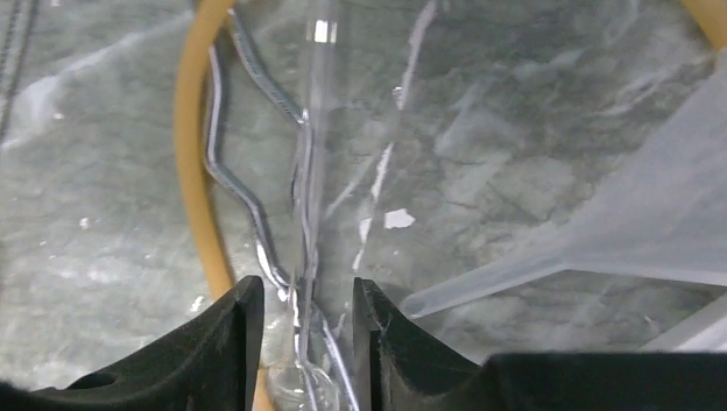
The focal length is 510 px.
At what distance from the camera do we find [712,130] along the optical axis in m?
0.150

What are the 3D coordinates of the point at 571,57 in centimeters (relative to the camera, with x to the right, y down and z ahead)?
(5.8, -4.1, 14.7)

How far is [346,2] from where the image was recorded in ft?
0.481

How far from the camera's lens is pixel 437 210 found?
15.8 centimetres

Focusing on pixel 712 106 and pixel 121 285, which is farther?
pixel 121 285

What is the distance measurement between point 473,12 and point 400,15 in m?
0.020

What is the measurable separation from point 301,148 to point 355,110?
20 mm

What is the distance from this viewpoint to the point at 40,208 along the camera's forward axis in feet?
0.538

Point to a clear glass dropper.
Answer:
[311,127]

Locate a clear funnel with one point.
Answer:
[686, 220]

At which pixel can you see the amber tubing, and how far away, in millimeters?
(195, 127), 153 millimeters

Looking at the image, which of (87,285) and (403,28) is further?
(87,285)

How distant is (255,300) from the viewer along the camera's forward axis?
0.433ft

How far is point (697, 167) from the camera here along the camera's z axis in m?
0.152

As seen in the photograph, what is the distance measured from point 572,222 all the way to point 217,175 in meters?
0.110

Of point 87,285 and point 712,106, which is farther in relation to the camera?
point 87,285

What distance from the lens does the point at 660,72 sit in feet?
0.483

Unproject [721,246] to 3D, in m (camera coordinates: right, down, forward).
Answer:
(0.105, 0.012, 0.156)

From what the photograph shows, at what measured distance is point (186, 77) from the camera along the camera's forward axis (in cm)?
14.8

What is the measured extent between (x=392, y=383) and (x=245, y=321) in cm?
5.4
